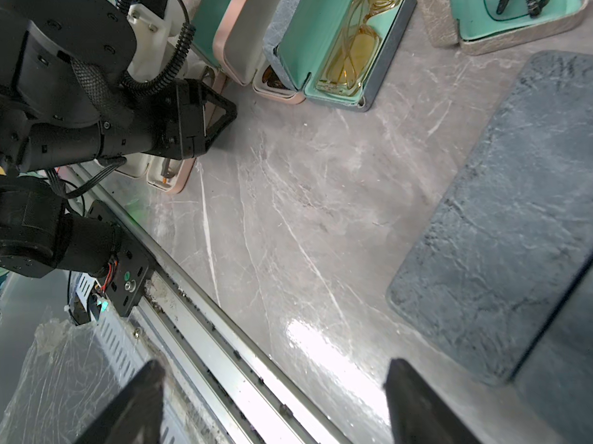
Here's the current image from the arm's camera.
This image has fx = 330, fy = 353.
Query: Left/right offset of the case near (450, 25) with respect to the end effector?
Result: Right: 11.9 centimetres.
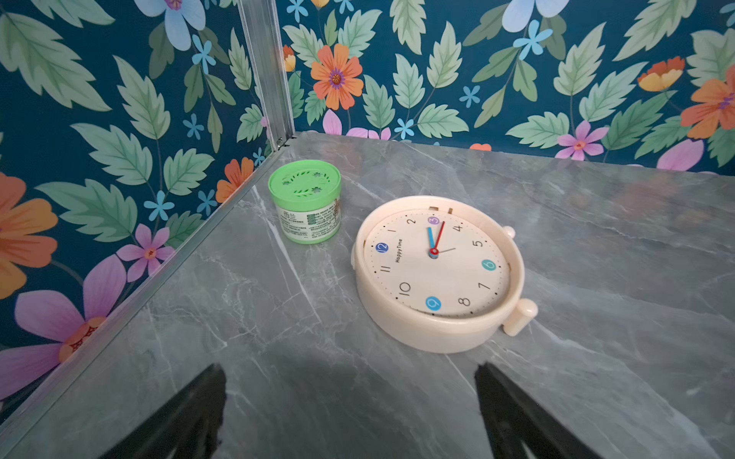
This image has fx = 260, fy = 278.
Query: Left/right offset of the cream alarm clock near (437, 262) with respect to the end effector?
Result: Right: 6.4 centimetres.
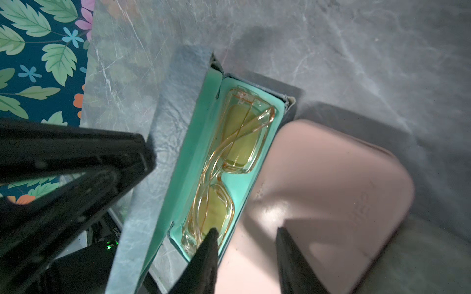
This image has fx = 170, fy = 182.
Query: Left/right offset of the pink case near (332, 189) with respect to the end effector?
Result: Right: 4.5 centimetres.
